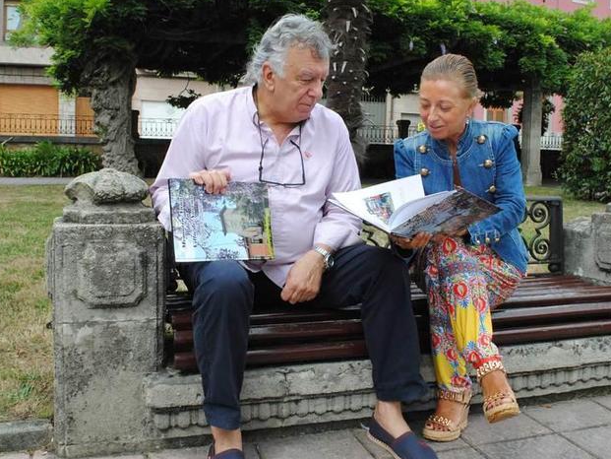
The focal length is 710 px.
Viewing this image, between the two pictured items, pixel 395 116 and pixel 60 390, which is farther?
pixel 395 116

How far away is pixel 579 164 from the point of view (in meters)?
12.7

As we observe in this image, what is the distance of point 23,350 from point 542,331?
102 inches

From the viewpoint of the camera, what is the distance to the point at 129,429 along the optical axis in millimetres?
2731

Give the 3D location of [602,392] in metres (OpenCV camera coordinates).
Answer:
(1.48, 0.81, 3.54)

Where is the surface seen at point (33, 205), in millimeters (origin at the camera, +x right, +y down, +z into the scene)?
(-4250, -377, 11158)

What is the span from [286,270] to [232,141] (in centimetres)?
58

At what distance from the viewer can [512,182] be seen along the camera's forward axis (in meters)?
3.20

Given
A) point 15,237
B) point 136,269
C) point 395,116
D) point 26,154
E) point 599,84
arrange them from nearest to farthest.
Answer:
point 136,269
point 15,237
point 599,84
point 26,154
point 395,116

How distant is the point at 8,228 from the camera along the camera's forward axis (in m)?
8.41

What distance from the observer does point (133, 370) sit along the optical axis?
2.71 m

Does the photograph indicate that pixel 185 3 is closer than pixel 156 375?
No

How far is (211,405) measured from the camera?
2.55 m

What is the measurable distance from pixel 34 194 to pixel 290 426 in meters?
11.6

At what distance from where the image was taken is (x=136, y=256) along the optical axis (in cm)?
264

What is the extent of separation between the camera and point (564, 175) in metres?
13.1

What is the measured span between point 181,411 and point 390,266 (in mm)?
981

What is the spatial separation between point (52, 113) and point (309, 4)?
20495mm

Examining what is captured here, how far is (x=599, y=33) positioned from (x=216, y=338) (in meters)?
17.7

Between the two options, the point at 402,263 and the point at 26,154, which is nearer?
the point at 402,263

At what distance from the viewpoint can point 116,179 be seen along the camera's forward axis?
8.81 ft

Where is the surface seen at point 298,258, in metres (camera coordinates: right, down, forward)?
(-0.03, 0.12, 2.92)

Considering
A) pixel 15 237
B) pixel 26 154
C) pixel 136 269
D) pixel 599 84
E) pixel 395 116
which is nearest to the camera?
pixel 136 269
